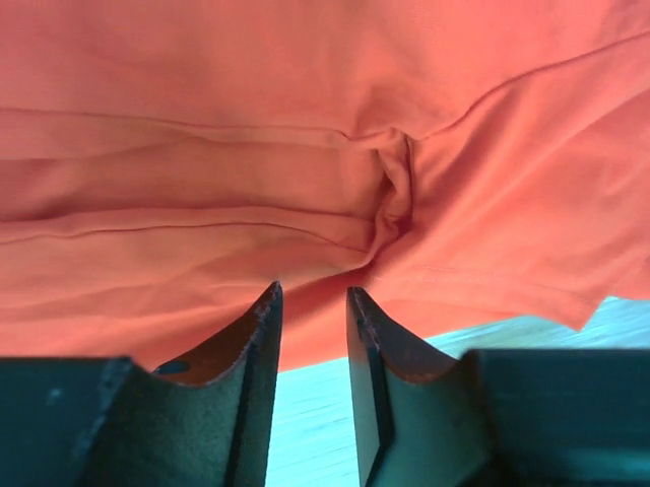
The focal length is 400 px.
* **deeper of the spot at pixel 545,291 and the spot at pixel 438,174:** spot at pixel 545,291
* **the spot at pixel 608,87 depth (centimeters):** 16.1
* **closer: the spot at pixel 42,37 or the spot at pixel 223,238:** spot at pixel 42,37
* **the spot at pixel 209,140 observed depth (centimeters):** 13.1
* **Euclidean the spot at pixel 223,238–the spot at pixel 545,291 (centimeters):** 17.0
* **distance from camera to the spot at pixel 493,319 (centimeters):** 22.2
